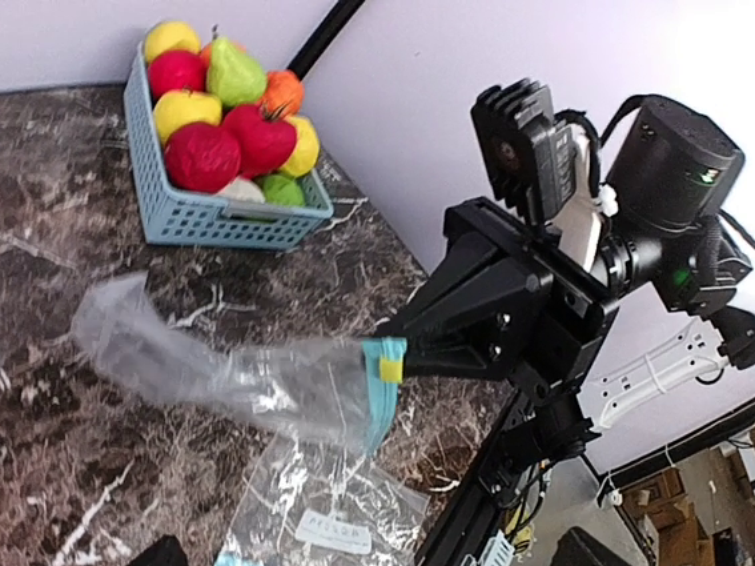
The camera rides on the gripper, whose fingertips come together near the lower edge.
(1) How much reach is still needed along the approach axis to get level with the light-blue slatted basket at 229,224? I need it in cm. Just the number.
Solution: 39.4
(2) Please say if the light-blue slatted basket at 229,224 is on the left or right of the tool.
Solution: left
